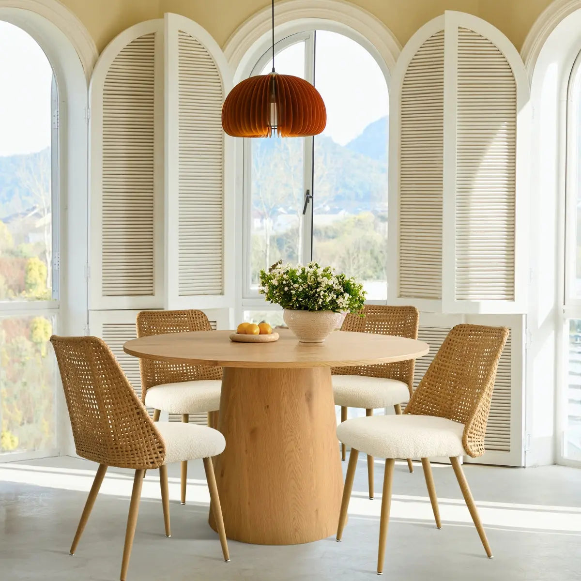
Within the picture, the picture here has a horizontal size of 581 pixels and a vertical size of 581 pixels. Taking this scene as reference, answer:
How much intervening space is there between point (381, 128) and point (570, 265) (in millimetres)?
1364

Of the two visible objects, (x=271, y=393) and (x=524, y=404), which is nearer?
(x=271, y=393)

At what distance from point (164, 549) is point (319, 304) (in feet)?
3.71

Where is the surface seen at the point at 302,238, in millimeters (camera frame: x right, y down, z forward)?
(73, -321, 4965)

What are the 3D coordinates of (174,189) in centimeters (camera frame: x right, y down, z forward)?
(-65, -56, 447)

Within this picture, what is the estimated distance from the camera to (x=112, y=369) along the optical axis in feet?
8.95

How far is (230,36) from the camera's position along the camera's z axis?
4652mm

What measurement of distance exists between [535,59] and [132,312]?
2.60 m

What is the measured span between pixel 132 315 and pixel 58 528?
1.48 m

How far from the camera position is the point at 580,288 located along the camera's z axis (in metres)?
4.45

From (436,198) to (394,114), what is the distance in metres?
0.54

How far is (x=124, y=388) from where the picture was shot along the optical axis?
2.72 m

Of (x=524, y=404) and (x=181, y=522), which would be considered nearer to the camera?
(x=181, y=522)

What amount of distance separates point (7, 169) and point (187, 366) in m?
1.60

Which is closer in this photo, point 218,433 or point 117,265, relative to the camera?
point 218,433

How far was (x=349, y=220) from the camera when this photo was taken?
16.2ft

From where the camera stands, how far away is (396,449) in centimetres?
288

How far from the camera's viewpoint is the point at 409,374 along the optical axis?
402cm

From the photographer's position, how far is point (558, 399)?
14.7 feet

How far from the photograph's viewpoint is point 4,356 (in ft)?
14.7

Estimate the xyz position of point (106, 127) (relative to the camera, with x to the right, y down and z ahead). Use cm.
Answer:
(-103, -91, 450)
